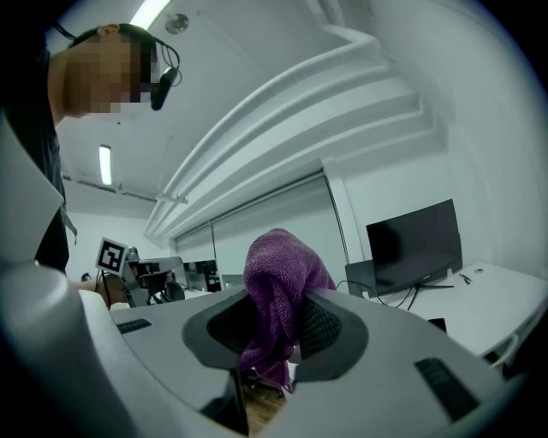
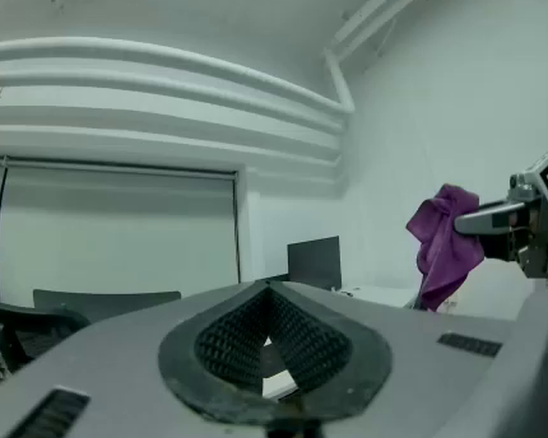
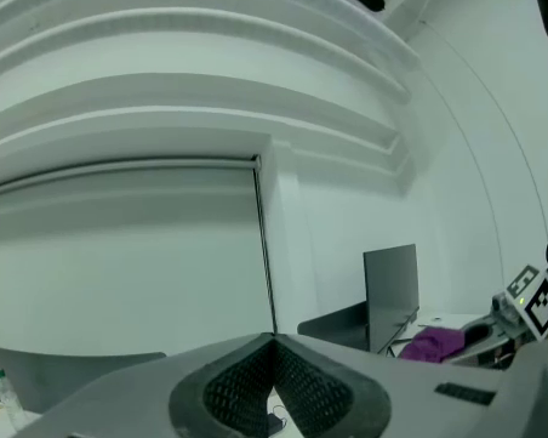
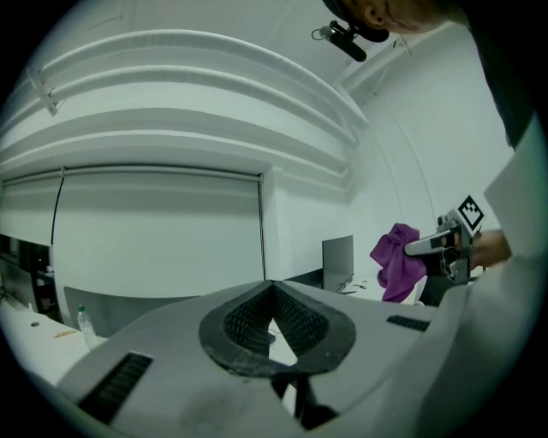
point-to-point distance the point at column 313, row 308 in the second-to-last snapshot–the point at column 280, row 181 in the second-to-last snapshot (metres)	0.54
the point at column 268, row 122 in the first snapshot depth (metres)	0.76
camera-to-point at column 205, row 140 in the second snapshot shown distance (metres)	1.19
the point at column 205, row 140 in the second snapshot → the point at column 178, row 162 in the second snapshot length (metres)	0.24
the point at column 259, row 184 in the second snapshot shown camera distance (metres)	1.36
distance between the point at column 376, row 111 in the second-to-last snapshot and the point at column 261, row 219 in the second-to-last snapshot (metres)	1.10
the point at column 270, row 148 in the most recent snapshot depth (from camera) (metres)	0.95
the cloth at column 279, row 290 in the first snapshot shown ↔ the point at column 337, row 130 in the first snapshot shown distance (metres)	1.20
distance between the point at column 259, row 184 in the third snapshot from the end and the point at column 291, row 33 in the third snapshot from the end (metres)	1.76
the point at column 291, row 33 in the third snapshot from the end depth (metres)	1.49
